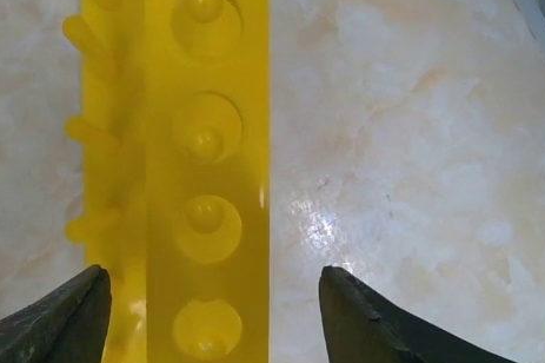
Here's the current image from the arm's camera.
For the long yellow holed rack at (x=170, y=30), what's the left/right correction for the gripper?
1.4 centimetres to the left
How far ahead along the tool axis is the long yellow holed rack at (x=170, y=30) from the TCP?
5.8 centimetres
